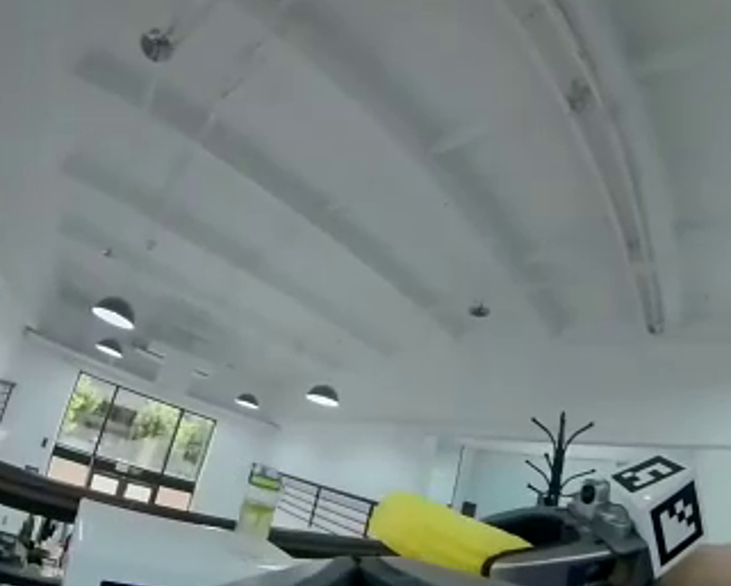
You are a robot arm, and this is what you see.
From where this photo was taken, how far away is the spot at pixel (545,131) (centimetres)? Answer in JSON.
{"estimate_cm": 221.5}

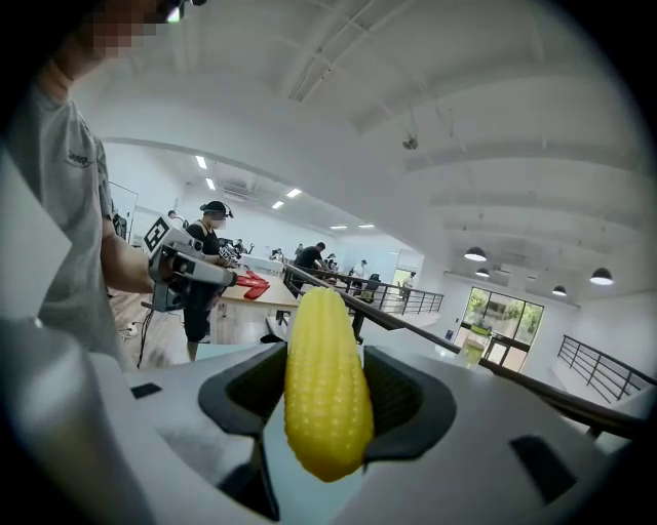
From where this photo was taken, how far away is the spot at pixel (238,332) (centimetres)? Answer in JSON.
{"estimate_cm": 178.0}

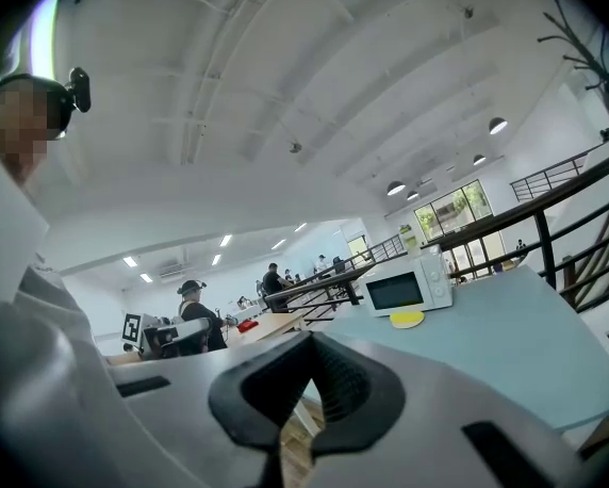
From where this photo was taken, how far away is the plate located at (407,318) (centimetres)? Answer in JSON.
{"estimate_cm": 61.2}

